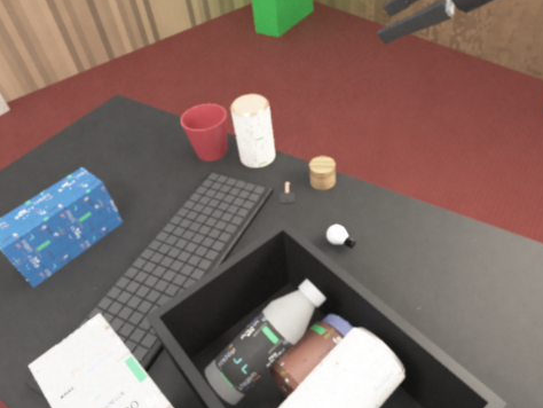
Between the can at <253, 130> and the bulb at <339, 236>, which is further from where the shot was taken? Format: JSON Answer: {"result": "can"}
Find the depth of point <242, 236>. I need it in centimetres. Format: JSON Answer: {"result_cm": 69.6}
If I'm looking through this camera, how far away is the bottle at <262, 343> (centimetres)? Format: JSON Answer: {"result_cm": 45.0}
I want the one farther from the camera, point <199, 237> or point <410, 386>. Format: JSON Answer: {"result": "point <199, 237>"}
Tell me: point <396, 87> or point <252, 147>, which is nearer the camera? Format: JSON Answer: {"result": "point <252, 147>"}
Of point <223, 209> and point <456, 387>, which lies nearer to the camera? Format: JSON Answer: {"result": "point <456, 387>"}
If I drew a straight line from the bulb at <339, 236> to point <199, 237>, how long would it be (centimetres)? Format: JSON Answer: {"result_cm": 21.8}
